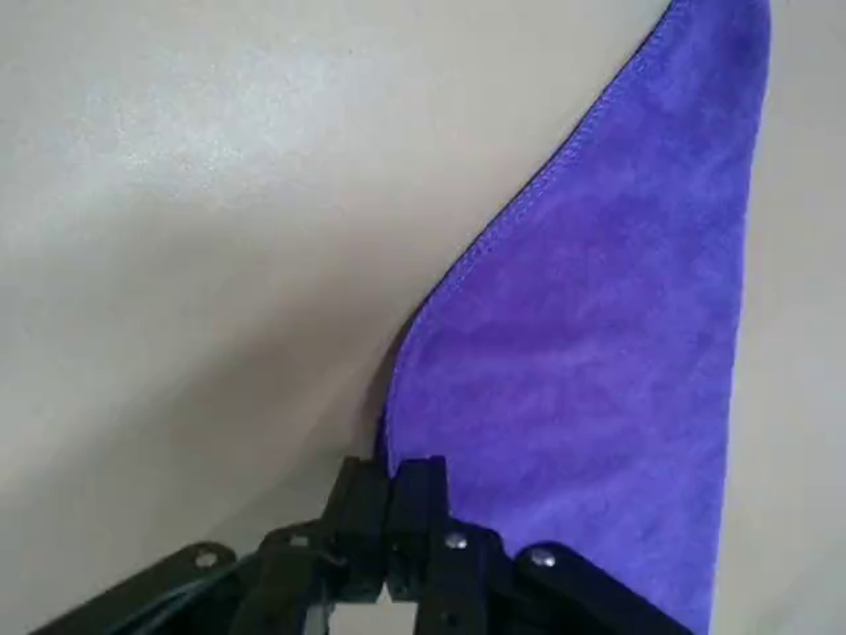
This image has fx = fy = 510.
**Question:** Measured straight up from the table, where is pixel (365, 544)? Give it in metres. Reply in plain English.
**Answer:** Pixel (365, 544) is 0.083 m above the table.

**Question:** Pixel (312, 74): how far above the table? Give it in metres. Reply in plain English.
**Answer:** Pixel (312, 74) is 0.000 m above the table.

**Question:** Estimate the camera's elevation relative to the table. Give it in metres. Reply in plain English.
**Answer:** The lens's height over the table is 0.178 m.

